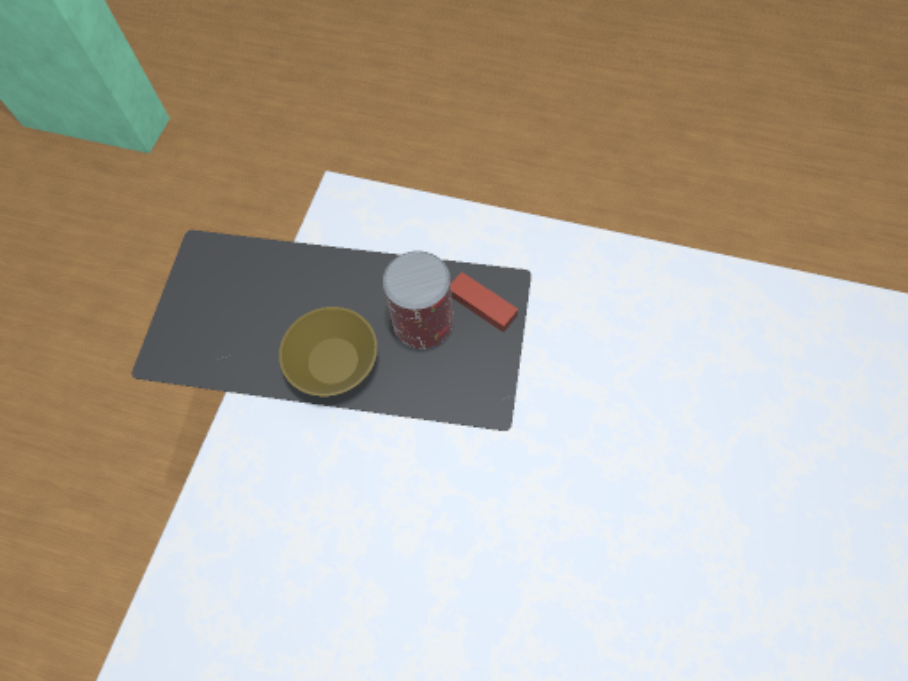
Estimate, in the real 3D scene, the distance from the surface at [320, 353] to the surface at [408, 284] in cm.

16.2

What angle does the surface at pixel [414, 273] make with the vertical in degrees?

90

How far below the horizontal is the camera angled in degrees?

64

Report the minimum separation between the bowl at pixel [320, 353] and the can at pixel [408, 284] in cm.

2.5

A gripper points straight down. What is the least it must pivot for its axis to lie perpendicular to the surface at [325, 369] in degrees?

1

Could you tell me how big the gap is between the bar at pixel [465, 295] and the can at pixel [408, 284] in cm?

1.2

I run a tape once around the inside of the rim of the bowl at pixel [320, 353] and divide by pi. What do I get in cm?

10.9

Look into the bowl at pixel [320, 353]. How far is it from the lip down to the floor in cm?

3.0

